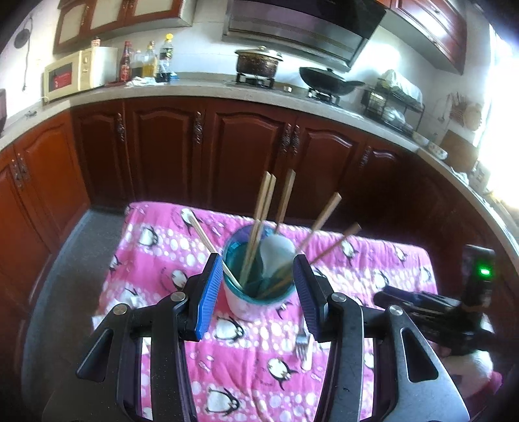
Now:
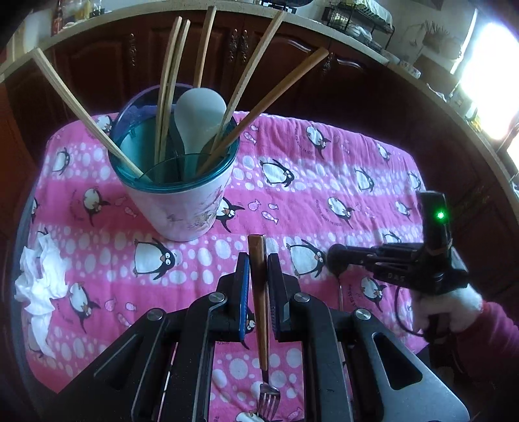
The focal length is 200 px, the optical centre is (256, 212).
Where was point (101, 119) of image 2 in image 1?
[185, 212]
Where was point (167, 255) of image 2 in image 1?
[239, 329]
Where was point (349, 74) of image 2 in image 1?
[383, 165]
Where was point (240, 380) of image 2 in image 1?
[274, 408]
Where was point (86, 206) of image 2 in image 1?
[175, 283]
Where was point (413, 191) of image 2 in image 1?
[423, 284]
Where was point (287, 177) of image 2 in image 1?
hidden
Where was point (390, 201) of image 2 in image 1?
hidden
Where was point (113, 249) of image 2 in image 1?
hidden
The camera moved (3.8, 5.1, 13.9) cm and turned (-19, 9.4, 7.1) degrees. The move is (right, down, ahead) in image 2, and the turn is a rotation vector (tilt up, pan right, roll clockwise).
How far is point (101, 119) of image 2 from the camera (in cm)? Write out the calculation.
Same point in image 1: (185, 212)
Lens distortion: too large to triangulate
Depth: about 24.2 cm
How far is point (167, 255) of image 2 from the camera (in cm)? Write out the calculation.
Same point in image 1: (239, 329)
Lens distortion: too large to triangulate
Depth: about 21.2 cm
